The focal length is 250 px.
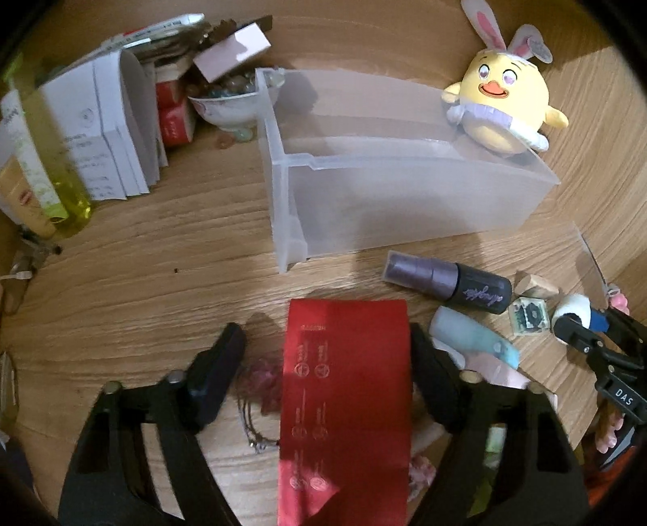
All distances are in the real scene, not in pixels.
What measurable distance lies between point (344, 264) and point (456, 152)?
24.9cm

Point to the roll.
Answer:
(574, 308)

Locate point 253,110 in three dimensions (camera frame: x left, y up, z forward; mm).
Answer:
(68, 147, 202)

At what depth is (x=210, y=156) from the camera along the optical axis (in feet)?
0.69

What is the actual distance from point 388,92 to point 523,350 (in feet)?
0.87

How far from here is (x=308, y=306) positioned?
110 millimetres

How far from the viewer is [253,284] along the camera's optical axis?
0.14 meters

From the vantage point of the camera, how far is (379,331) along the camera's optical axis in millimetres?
102

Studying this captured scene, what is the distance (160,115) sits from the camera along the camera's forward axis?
0.17 metres

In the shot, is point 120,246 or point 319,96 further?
point 319,96

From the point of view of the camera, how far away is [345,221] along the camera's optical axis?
13.1 centimetres

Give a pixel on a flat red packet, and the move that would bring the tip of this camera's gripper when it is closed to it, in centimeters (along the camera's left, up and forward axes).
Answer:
[348,405], offset (-1.0, -2.1, -4.5)

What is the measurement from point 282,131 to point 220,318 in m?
0.19

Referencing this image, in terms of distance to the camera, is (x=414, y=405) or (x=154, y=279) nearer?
(x=414, y=405)

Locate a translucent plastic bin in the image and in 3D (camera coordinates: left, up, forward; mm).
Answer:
(388, 194), at (-33, 34, 119)

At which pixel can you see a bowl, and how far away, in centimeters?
(235, 101), 18.6 centimeters

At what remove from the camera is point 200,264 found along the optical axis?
0.15 m

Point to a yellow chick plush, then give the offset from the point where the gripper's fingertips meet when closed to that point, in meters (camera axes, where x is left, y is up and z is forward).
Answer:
(502, 109), offset (-0.246, 0.245, 0.096)

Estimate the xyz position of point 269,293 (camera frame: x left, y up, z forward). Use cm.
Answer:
(3.1, -1.8, 14.1)

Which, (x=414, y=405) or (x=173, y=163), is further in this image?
(x=173, y=163)

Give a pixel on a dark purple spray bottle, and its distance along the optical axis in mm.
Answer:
(449,279), 133 mm

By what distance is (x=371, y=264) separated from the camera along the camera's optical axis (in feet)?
0.53

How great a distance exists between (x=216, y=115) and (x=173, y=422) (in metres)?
0.25
